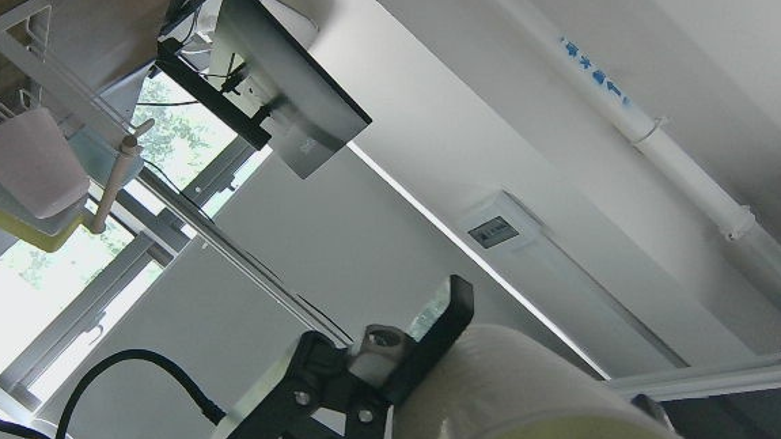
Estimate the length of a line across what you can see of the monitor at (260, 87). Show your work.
True size ~ 31.3 cm
Opposite edges: (214, 38), (328, 158)
Size in the image = sqrt((328 - 214)**2 + (158 - 38)**2) = 166 px
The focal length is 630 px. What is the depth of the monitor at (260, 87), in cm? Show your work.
Distance from the camera = focal length * true size / size in the image = 630 * 31.3 / 166 = 118.8 cm
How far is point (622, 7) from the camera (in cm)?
262.2
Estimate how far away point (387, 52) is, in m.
2.495
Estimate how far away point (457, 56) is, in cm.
240.6
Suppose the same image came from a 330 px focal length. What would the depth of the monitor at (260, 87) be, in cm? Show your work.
Distance from the camera = focal length * true size / size in the image = 330 * 31.3 / 166 = 62.2 cm
